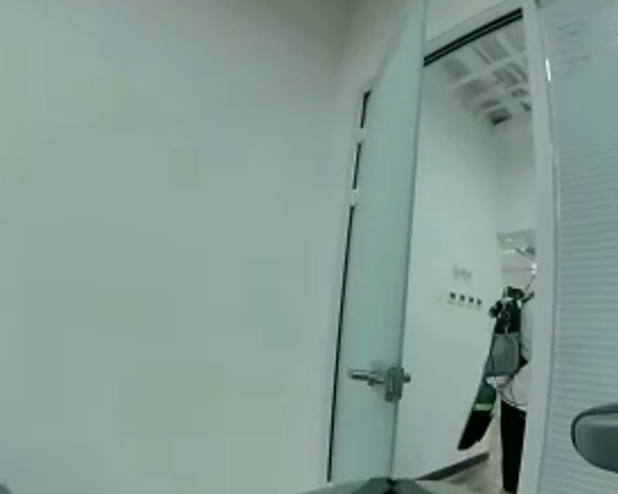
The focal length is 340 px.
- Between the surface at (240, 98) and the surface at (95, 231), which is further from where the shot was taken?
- The surface at (240, 98) is the farther one.
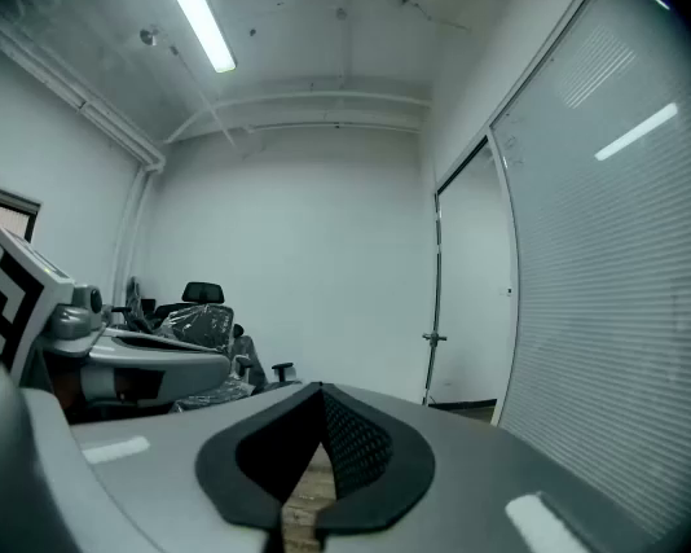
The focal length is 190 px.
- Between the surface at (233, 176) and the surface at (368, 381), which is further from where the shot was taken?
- The surface at (233, 176) is the farther one.
